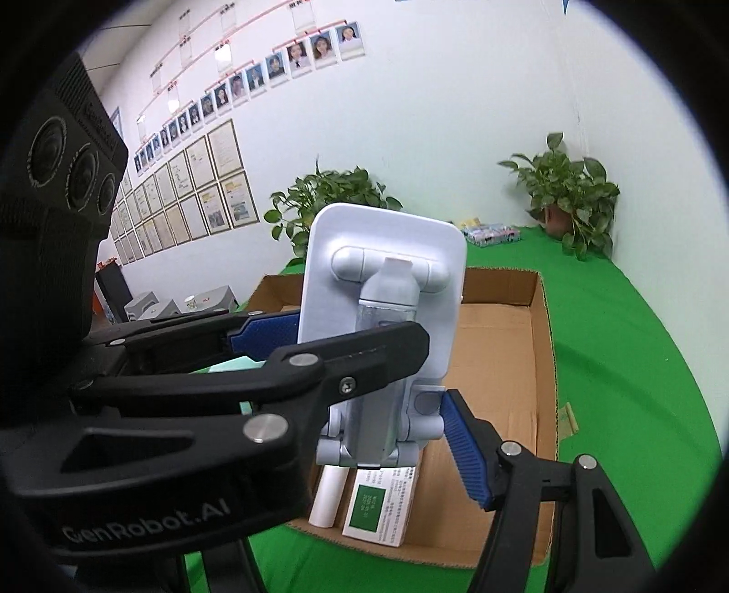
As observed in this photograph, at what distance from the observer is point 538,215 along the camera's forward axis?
3.092ft

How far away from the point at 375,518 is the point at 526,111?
4.172 feet

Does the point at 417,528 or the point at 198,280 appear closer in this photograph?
the point at 417,528

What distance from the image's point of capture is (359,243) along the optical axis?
106 millimetres

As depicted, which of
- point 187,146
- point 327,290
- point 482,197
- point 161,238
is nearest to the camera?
point 327,290

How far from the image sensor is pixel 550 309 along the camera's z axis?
51.2cm

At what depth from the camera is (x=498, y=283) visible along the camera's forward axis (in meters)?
0.36

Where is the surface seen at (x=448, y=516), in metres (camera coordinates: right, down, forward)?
(0.087, 0.212, 0.231)

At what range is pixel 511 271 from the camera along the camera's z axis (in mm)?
339

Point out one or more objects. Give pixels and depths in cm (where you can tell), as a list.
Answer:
- pale phone stand (383, 292)
- open cardboard box (545, 347): 27.9 cm
- green-labelled carton (378, 507): 23.1 cm

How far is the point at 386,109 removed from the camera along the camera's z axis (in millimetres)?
932

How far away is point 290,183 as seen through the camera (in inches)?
49.98

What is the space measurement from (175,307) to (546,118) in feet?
8.30

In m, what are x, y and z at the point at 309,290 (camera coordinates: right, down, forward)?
(-0.023, -0.010, 0.110)

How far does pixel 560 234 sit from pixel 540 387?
0.83m

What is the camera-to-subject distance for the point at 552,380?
237mm

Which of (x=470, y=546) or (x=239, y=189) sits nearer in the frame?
(x=470, y=546)

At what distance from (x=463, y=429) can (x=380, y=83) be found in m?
1.27
